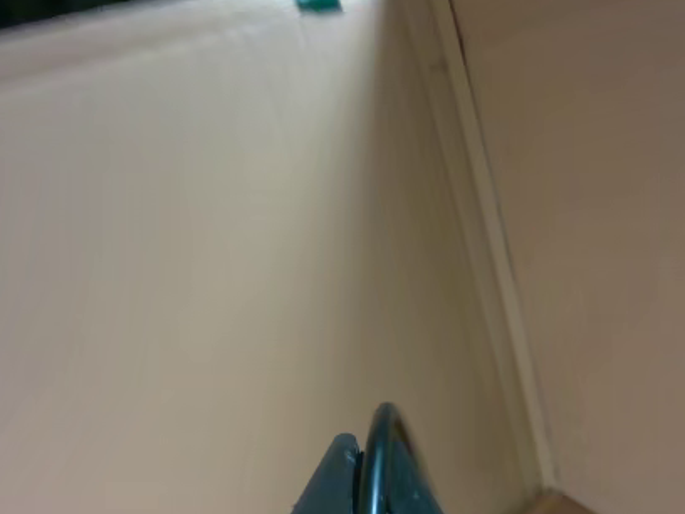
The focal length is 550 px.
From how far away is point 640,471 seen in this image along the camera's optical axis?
623 millimetres

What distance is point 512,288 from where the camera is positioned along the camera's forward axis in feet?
2.188

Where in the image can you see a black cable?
(378, 437)

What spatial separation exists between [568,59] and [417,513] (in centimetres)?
50.7

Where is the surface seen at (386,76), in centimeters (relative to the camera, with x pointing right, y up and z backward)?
(4.6, 18.3, -55.0)

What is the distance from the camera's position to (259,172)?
19.90 inches

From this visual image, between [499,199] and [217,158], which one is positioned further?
[499,199]

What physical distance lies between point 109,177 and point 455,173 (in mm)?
360

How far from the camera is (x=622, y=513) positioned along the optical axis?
2.243ft

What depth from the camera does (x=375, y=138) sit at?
1.831 feet

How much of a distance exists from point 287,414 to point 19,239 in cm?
29.3

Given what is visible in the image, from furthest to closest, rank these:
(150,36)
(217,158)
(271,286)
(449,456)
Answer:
(449,456), (271,286), (217,158), (150,36)

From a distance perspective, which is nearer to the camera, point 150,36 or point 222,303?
point 150,36

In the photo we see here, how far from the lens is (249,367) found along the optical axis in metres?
0.534

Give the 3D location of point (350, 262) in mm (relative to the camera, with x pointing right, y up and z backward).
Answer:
(9, -6, -570)

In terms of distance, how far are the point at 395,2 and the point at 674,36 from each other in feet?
0.846

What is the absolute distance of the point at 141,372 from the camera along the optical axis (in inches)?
19.26

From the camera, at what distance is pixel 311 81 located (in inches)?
20.19
